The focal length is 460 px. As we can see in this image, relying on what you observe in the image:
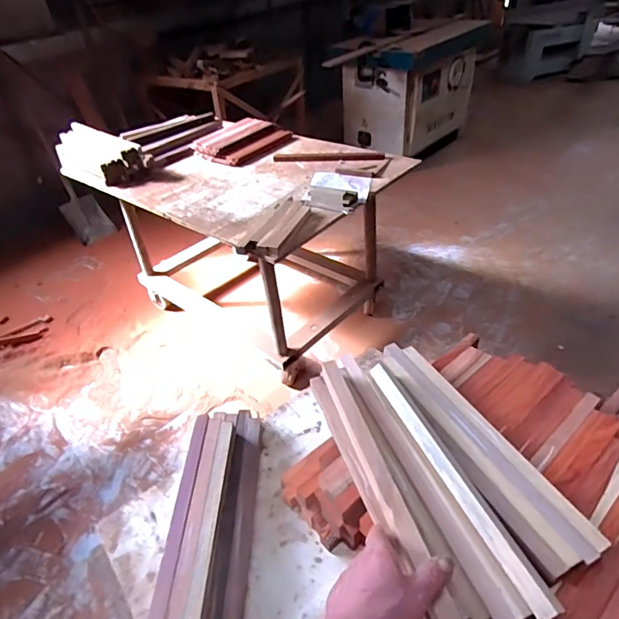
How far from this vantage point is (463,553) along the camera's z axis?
0.503 metres

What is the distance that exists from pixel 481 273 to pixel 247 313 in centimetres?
114.9

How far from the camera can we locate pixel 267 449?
2.510ft

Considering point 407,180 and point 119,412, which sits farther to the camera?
point 407,180

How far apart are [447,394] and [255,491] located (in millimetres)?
321

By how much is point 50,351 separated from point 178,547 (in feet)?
5.684

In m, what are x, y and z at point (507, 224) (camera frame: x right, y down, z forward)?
(1.081, -0.462, 2.533)

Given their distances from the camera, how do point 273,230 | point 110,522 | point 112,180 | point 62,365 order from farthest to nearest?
point 62,365 → point 112,180 → point 273,230 → point 110,522

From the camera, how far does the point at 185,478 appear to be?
2.168 ft

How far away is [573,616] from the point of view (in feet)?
1.562

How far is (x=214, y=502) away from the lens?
24.87 inches

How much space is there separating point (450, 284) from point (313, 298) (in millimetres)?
665

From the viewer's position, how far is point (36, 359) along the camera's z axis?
77.97 inches

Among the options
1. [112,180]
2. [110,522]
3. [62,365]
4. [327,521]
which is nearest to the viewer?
[327,521]

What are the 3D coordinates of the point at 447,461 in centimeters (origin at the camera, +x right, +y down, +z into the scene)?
(17.2, 18.9, 57.9)

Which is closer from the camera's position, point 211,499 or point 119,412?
point 211,499

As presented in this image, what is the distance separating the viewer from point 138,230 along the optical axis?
200.2cm

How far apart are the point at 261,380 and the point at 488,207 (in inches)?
67.30

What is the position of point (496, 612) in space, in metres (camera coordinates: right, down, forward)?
(0.186, 0.300, 0.460)

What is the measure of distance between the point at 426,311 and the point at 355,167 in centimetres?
79.6

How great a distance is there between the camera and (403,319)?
209.0 centimetres

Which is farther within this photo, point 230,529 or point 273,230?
point 273,230

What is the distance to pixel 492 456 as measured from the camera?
590 millimetres
